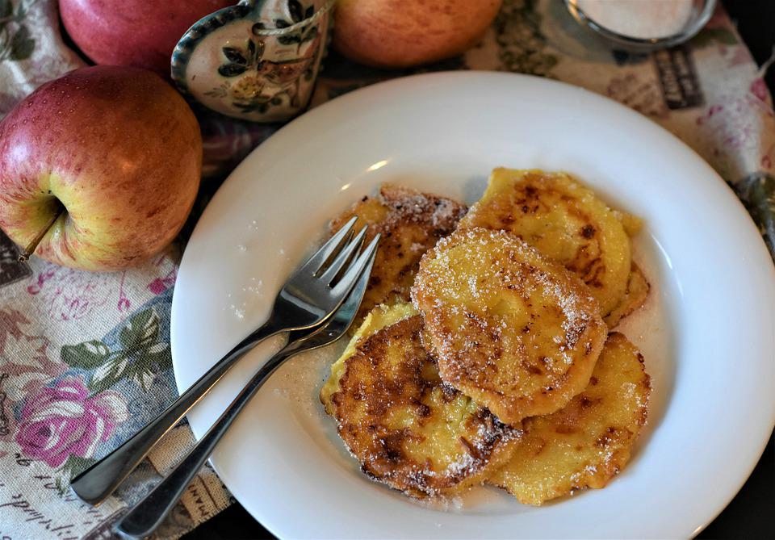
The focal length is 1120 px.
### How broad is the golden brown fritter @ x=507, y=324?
roughly 7.7 cm

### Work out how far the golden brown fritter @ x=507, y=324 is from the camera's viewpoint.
roughly 42.2 cm

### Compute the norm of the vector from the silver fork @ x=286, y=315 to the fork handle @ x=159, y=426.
roughly 6.8 cm

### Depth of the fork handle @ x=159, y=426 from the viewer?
roughly 41.2 cm

